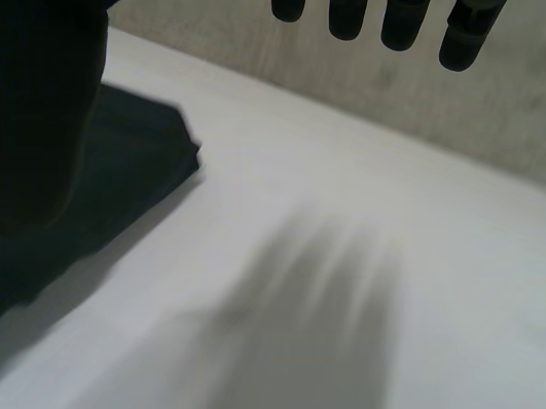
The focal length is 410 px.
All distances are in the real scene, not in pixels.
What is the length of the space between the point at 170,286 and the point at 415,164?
38.4 centimetres

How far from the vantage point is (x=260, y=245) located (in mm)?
276

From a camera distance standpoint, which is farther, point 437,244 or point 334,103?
point 334,103

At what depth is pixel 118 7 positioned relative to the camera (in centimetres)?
75.9

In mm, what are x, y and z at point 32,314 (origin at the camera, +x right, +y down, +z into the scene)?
(-111, 51, 186)

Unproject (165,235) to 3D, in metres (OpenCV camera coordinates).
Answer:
(-0.069, 0.020, 0.258)

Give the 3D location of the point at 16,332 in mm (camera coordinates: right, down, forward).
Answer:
(-112, 56, 177)

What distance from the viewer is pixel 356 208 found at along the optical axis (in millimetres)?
359

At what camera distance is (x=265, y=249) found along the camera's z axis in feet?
0.898

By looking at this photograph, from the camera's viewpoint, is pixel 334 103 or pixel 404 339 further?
pixel 334 103

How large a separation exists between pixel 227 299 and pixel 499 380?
0.157 meters

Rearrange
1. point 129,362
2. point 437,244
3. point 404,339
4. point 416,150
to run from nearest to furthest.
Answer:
1. point 129,362
2. point 404,339
3. point 437,244
4. point 416,150

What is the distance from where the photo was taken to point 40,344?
17.4cm

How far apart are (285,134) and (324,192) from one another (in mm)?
136

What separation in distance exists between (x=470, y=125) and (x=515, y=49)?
0.114 meters

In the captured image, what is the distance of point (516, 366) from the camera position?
24.0cm

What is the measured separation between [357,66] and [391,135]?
0.399 ft

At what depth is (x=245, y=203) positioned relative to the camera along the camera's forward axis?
0.315 metres

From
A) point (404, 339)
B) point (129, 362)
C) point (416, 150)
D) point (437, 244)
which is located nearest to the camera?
point (129, 362)

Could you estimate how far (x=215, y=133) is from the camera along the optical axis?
42.2 cm

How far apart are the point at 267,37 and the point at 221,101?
8.15 inches

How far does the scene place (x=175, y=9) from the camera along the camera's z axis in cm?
71.5

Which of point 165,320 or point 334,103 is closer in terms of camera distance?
point 165,320
